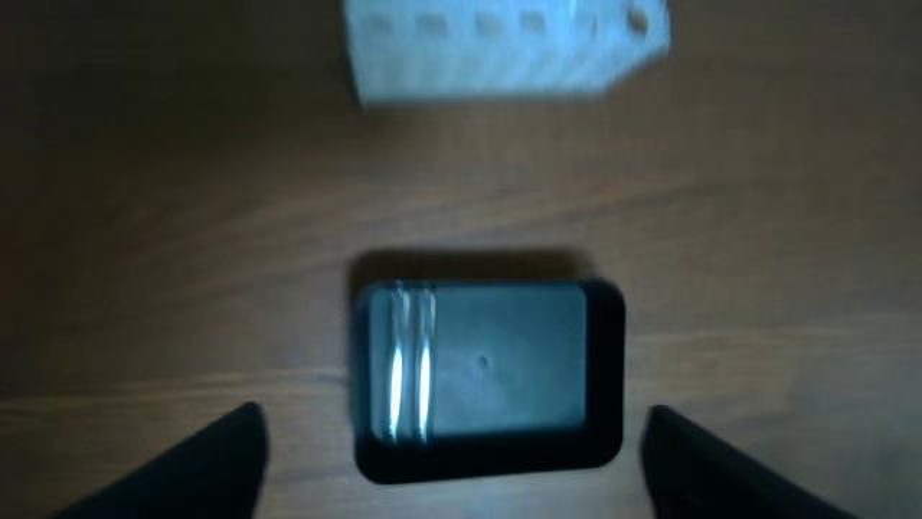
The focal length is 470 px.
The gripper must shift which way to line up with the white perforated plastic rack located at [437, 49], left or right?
left
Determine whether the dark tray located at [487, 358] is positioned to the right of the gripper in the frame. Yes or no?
yes
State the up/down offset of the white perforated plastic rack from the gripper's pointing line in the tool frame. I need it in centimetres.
6.5 cm up
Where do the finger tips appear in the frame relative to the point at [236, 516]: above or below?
above
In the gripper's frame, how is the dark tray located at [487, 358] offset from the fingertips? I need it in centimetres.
2.0 cm right, 14.6 cm down, 21.2 cm forward
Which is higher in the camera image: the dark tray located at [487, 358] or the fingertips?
the dark tray located at [487, 358]
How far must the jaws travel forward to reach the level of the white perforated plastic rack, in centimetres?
21.8 cm
